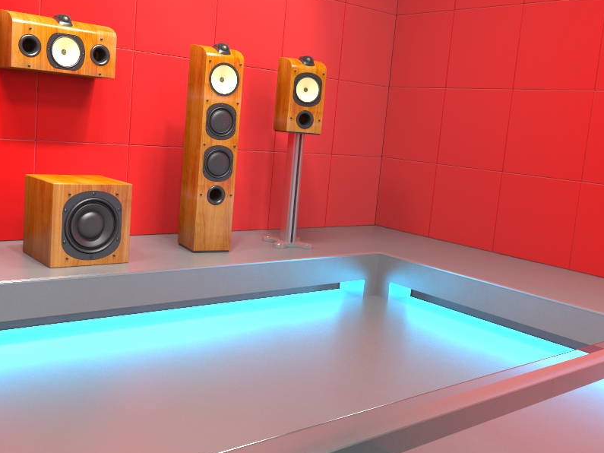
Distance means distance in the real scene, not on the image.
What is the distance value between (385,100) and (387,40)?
16.4 inches

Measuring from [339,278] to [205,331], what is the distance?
3.21 ft

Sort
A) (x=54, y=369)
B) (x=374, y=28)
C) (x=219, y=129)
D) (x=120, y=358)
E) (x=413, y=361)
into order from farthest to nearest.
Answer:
(x=374, y=28) > (x=219, y=129) > (x=413, y=361) > (x=120, y=358) > (x=54, y=369)

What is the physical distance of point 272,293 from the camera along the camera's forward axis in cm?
366

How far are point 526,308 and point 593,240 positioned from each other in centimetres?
85

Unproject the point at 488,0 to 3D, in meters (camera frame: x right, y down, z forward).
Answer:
(1.15, -1.40, 4.19)

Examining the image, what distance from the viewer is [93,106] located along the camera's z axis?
11.3 ft

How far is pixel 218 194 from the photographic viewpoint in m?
3.43

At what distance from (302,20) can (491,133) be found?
137 cm

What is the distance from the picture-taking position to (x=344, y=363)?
8.96 ft

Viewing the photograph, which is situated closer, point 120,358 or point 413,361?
point 120,358

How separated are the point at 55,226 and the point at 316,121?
1.54 m

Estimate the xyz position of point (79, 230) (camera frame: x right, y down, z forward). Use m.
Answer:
(-0.96, 0.02, 2.87)

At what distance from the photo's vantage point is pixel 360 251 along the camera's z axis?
3.86 m

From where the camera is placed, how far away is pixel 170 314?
10.4ft

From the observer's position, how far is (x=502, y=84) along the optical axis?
4.14 meters

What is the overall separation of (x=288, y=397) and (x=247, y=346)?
1.71 ft

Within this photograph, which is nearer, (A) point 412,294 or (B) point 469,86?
(A) point 412,294

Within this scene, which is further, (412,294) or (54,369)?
(412,294)

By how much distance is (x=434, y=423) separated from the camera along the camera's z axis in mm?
590

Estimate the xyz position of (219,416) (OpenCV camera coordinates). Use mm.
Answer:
(-263, 603, 2137)

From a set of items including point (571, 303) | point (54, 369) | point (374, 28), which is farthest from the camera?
point (374, 28)

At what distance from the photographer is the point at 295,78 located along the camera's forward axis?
3.60 meters
